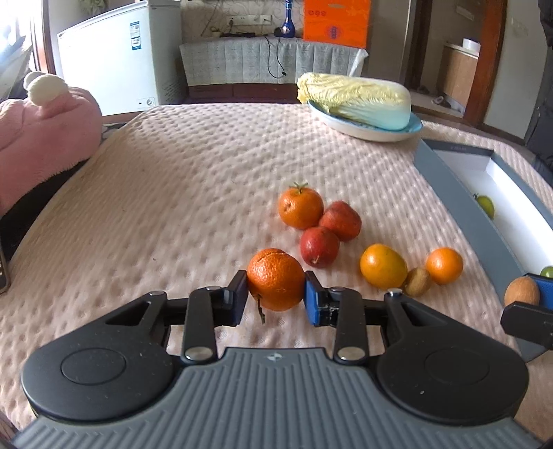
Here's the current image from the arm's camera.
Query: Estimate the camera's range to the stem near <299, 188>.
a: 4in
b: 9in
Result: b: 9in
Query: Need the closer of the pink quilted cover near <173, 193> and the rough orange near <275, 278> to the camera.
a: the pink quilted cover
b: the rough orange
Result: b: the rough orange
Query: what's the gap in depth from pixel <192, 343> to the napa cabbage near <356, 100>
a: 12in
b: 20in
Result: a: 12in
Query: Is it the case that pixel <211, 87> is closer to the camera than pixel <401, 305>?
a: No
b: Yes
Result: a: No
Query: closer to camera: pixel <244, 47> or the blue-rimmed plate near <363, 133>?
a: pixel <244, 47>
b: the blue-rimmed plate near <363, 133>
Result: b: the blue-rimmed plate near <363, 133>
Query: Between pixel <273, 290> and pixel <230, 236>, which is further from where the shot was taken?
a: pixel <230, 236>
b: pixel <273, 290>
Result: a: pixel <230, 236>
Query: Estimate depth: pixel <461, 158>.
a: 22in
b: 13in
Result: b: 13in
